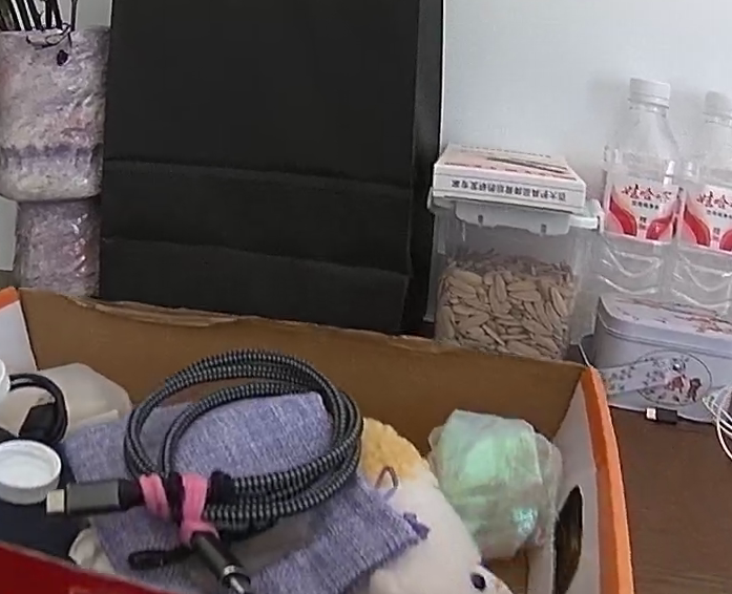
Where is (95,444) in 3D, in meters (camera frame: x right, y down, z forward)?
(-0.108, 0.058, 0.295)

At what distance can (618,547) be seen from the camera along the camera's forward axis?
21.8 centimetres

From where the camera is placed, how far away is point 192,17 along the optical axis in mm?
565

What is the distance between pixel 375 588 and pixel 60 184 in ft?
1.630

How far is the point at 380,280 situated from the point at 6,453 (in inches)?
13.06

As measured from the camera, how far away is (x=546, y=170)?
1.679 ft

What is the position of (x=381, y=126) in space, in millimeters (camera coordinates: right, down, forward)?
(13, -120, 541)

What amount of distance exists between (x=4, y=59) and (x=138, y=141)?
0.143 m

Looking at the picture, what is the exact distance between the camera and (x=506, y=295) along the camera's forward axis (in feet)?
1.778

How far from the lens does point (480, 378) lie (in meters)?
0.386

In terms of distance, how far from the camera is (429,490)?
28.1 centimetres

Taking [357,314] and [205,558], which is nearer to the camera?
[205,558]

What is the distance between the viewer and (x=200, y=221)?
0.596 metres

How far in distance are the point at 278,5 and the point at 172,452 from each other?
38.3 centimetres

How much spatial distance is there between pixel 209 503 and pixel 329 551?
4.2 centimetres

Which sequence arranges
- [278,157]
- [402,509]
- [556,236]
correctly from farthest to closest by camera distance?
1. [278,157]
2. [556,236]
3. [402,509]

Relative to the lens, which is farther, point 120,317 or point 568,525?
point 120,317

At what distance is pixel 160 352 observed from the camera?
1.385 ft

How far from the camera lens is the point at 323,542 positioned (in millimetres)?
246

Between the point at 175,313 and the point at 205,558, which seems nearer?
the point at 205,558

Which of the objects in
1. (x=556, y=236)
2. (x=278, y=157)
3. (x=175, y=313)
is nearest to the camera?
(x=175, y=313)

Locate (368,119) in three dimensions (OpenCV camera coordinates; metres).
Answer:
(0.004, -0.126, 0.543)

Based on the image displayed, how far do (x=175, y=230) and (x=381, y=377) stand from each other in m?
0.276
